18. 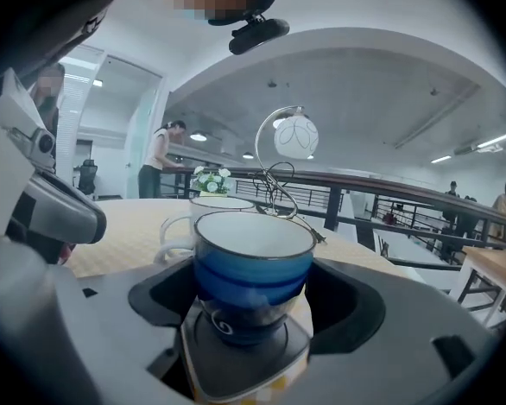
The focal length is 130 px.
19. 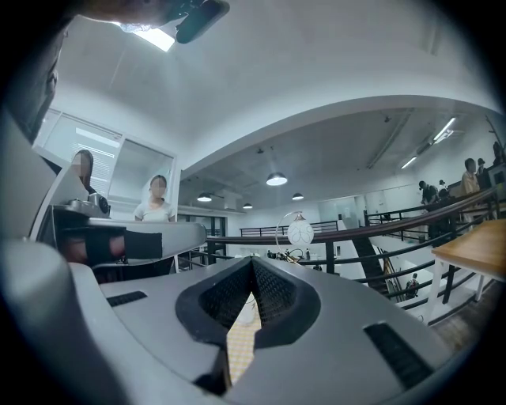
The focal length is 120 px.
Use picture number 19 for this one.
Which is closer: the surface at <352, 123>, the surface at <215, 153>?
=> The surface at <215, 153>.
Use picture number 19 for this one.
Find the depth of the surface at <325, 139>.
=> About 8.7 feet.
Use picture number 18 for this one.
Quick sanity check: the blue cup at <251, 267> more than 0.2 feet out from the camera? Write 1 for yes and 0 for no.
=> 0
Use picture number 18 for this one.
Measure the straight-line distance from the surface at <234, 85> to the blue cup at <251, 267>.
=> About 11.2 feet.
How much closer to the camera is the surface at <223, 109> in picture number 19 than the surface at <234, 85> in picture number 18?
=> 1.9 feet.
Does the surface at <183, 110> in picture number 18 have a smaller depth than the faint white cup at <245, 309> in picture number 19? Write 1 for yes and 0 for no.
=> 0
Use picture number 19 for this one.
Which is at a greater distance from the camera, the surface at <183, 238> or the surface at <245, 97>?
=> The surface at <245, 97>.
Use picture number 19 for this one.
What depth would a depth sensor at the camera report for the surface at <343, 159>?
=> About 11.3 feet.
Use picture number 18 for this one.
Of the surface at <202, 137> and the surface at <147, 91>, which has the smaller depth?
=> The surface at <147, 91>.
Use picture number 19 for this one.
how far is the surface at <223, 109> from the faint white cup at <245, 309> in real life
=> About 7.9 feet.
